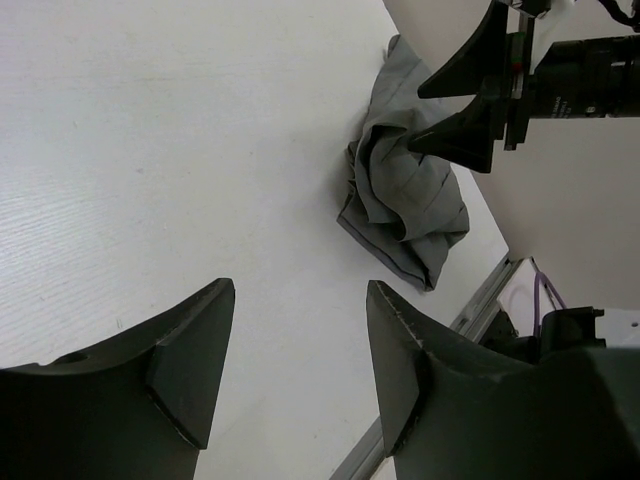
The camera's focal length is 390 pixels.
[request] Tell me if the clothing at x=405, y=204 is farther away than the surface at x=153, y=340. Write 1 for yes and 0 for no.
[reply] 1
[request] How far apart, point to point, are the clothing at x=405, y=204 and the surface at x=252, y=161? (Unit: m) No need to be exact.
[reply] 0.18 metres
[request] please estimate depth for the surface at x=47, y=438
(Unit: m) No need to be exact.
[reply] 0.05 metres
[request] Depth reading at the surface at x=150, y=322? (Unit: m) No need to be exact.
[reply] 0.10 metres
